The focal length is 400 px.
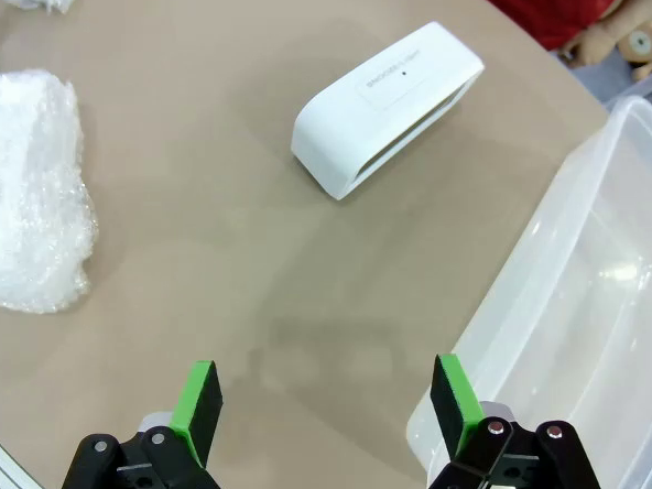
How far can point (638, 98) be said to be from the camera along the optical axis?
0.223 meters

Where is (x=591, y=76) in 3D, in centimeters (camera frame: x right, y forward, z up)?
(126.0, 149.3, 80.2)

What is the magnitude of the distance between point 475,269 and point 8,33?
1.548 ft

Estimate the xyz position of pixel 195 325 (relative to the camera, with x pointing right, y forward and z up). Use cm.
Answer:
(-8.6, 25.1, -5.3)

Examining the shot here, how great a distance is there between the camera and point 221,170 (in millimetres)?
270

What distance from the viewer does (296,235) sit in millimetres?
272

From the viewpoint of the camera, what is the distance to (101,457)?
0.259 ft

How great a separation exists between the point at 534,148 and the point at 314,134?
219mm

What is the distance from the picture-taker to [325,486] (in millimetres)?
246

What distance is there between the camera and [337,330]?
0.872ft

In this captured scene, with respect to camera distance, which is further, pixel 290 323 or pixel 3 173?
pixel 290 323

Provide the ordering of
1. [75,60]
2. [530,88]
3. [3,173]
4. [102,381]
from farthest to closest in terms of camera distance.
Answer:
[530,88] > [75,60] > [102,381] > [3,173]

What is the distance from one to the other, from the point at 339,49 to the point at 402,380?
0.854 ft

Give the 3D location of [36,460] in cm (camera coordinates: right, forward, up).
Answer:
(-21.6, 21.2, -16.0)

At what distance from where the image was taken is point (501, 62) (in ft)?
1.087

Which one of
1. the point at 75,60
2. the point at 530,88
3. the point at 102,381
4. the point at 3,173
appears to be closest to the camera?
the point at 3,173

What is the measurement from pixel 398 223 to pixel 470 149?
0.306 feet

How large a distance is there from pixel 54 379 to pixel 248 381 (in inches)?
5.61

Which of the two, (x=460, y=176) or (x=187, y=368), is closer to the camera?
(x=187, y=368)

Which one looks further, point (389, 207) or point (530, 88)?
point (530, 88)

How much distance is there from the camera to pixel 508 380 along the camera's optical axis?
27.8cm

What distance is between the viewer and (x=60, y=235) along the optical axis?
186 millimetres

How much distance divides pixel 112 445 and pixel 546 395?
0.317m
